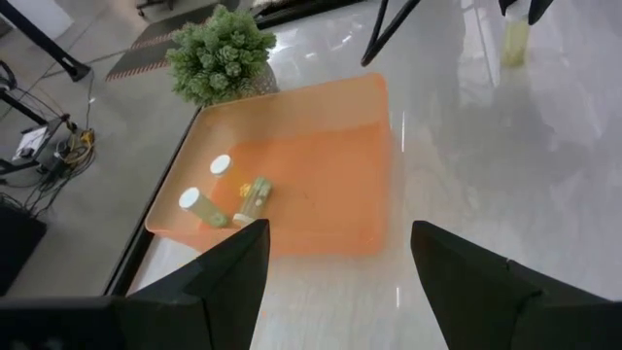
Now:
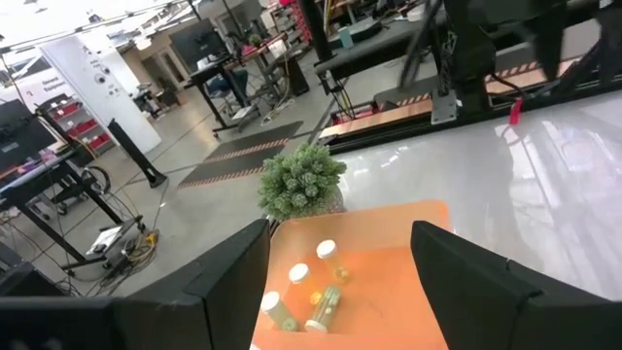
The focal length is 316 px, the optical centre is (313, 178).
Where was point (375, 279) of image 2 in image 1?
[308, 166]
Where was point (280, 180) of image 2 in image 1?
[194, 57]
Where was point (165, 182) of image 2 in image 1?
[90, 74]
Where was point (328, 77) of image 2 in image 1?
out of view
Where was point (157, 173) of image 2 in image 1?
[77, 63]
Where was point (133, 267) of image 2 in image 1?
[73, 170]
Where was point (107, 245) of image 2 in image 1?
[35, 149]
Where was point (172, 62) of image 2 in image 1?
out of view
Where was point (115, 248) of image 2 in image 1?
[45, 151]
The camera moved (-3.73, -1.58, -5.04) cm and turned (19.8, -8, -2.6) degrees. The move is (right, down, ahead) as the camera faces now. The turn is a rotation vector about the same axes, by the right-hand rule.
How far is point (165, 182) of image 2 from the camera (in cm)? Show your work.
In image 1: (90, 74)
Lens distortion: small
Without the rotation = (90, 74) rotated by (-19.8, 8, 2.6) degrees = (162, 183)
Parallax in x = 162 - 165 = -3 px, too small to triangulate
Depth ≈ 408.2 cm
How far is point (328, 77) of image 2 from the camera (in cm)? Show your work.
In image 1: out of view, so can't triangulate
Depth ≈ 103.0 cm
